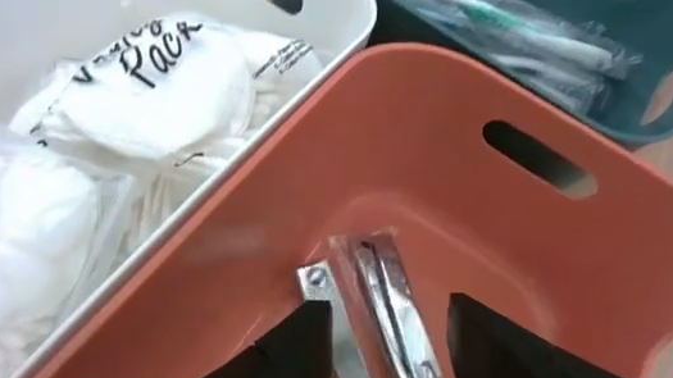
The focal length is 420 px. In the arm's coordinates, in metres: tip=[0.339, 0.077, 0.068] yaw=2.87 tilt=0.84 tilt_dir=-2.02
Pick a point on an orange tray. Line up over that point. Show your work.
Orange tray: at (612, 269)
Where the gripper would land: (342, 356)
Error right in the picture ≈ 0.100 m
Error up in the picture ≈ 0.029 m
Picture right, in the arm's axes = (cos(yaw), sin(yaw)) = (cos(2.87), sin(2.87)) = (-0.963, 0.268)
Picture up, in the arm's axes = (-sin(yaw), cos(yaw)) = (-0.268, -0.963)
Move = error right × picture right + error up × picture up = 0.100 × (-0.963, 0.268) + 0.029 × (-0.268, -0.963) = (-0.104, -0.001) m
New position = tip + move = (0.339, 0.077) + (-0.104, -0.001) = (0.235, 0.076) m
Length of the move = √((-0.104)² + (-0.001)²) = 0.104 m
Lined up before the move (within 0.02 m)? 0.104 ≥ 0.02, so no
